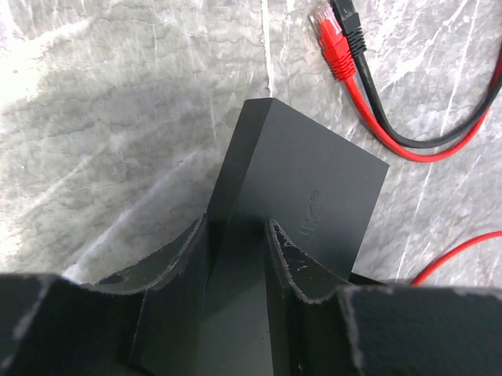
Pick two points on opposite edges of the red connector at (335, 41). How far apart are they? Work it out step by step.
Actual size: about 1.4 cm
Opposite edges: (322, 47), (345, 38)
Apparent size = sqrt((345 - 322)^2 + (47 - 38)^2) = 25 px
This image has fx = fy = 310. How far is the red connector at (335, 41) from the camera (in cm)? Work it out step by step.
Distance = focal length * actual size / apparent size = 310 * 1.4 / 25 = 17.4 cm
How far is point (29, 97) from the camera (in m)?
0.113
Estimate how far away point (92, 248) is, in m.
0.135
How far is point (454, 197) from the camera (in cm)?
29.8
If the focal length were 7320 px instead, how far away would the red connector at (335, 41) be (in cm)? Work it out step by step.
Distance = focal length * actual size / apparent size = 7320 * 1.4 / 25 = 409.9 cm
